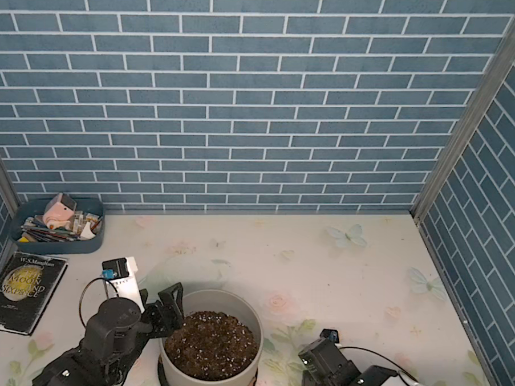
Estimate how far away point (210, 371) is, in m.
0.82
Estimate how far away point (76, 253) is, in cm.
113.7
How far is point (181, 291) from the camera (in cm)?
72.4
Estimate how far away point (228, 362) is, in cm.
82.4
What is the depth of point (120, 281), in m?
0.64
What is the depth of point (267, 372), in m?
0.93
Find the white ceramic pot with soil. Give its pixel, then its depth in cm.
(214, 362), 82.7 cm
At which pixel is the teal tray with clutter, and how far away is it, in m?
(60, 222), 1.130 m
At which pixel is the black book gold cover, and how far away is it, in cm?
(21, 292), 103.5 cm
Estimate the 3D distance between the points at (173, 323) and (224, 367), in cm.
20.0
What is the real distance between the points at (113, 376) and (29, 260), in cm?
62.6
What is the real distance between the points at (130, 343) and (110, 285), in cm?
10.4
